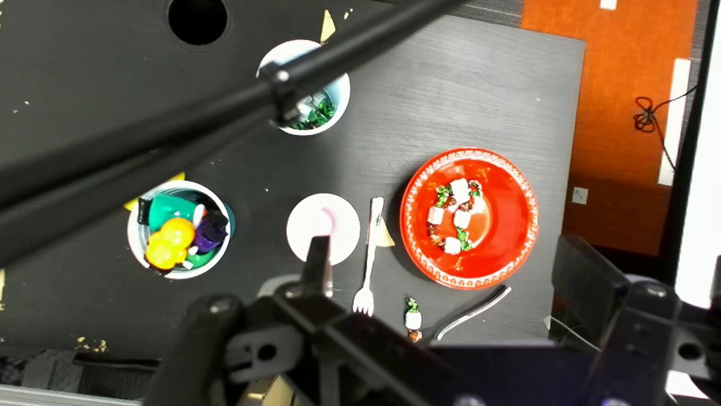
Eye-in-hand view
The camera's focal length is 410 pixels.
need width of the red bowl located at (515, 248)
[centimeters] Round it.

18 centimeters

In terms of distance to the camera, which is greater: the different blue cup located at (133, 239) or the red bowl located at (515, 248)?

the red bowl

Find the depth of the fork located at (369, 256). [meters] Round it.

0.55 meters

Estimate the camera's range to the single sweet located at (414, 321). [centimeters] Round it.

56 centimeters

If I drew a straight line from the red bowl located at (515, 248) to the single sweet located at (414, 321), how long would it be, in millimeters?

163 millimeters

